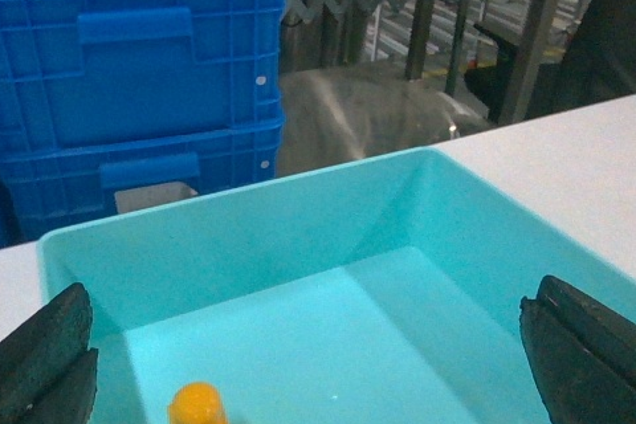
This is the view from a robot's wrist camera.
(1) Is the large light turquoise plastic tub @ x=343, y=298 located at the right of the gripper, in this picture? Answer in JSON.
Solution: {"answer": true}
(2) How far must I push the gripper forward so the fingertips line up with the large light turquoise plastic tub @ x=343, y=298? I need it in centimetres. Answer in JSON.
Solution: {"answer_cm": 24.8}
